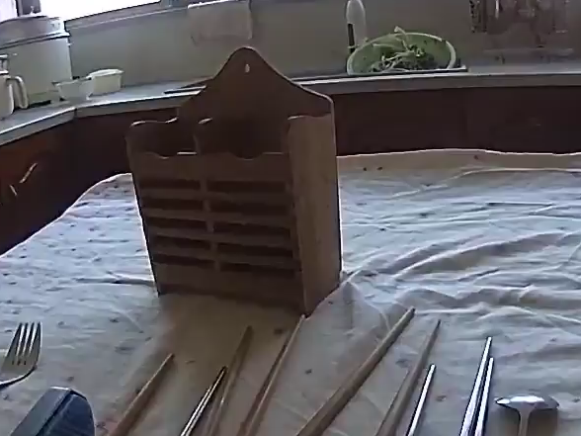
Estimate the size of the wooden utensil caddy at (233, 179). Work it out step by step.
Actual span ≈ 18.7 cm
Endpoints: (227, 61), (240, 298)
Span in the image = sqrt((240 - 227)^2 + (298 - 61)^2) = 237 px
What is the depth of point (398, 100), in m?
1.45
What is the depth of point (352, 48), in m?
1.80
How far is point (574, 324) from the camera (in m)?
0.38
